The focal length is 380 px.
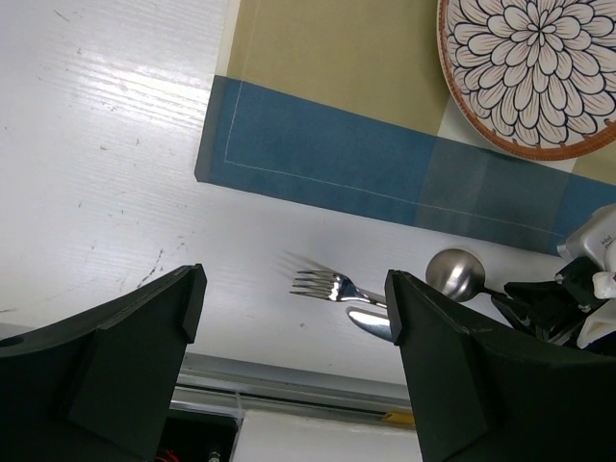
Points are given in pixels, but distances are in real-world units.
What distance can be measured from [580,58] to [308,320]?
322 mm

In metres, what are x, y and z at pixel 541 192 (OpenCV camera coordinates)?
(0.214, -0.039, 0.344)

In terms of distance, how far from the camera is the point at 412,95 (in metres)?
0.31

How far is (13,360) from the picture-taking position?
0.194 feet

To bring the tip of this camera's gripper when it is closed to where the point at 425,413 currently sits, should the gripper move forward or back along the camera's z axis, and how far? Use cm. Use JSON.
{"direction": "back", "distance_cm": 4.2}

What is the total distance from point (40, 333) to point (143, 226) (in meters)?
0.24

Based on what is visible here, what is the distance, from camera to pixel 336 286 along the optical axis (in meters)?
0.34

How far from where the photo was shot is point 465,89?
29.4 cm

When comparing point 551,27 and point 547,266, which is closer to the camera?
point 551,27

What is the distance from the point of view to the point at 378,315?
35.3cm

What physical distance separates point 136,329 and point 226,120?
225 millimetres

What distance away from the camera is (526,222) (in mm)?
349

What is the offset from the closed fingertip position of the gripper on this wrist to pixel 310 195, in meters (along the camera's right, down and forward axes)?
(0.008, -0.049, 0.168)

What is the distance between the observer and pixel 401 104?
1.011 feet

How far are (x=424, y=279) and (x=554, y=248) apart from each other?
5.15 inches

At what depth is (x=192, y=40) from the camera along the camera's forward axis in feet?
0.91

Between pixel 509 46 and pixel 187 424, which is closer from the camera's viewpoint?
pixel 509 46

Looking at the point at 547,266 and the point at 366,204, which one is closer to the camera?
the point at 366,204

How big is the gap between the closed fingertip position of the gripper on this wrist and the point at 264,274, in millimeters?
184

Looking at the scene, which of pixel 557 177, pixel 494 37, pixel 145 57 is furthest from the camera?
pixel 557 177

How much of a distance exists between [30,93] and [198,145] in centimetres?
12.4

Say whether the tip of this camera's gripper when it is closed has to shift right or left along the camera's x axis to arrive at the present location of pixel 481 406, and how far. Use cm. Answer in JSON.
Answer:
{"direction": "right", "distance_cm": 3.9}

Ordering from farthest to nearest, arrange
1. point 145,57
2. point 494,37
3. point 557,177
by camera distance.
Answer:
point 557,177 → point 494,37 → point 145,57

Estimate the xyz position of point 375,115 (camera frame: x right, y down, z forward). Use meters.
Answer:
(0.055, -0.097, 0.308)

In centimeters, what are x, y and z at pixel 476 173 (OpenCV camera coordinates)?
(14.9, -5.3, 33.1)

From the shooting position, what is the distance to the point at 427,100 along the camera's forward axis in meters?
0.31

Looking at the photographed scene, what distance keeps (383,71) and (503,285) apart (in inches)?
8.73
